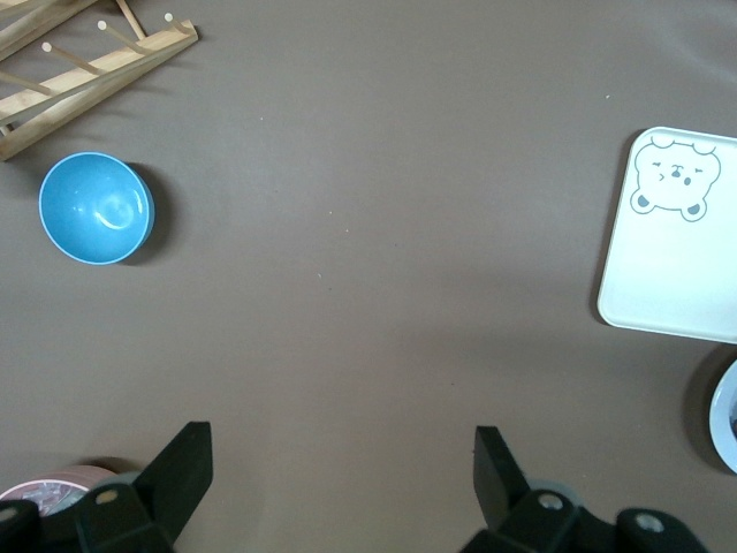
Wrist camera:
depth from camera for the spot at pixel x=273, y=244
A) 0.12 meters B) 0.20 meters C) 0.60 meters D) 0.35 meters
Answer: C
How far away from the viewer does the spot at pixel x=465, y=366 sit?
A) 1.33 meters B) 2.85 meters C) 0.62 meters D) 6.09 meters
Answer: C
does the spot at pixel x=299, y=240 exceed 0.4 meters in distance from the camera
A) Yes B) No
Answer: A
